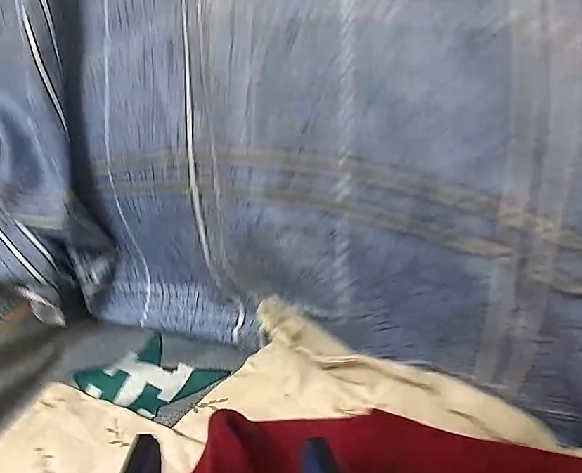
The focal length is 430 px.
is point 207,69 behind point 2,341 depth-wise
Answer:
no
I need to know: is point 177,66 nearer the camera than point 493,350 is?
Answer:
no
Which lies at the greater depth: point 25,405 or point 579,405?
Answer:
point 25,405
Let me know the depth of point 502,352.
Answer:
17.0 centimeters
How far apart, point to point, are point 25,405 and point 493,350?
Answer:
26.9 centimeters
